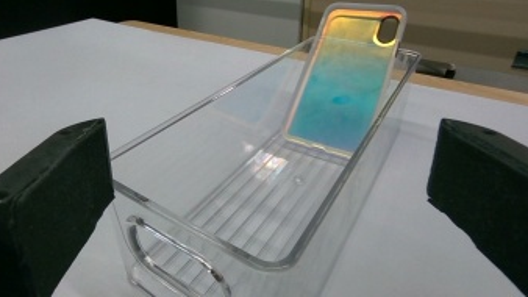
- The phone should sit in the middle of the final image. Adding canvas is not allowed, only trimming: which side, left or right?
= left
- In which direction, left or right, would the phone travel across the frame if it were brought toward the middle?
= left
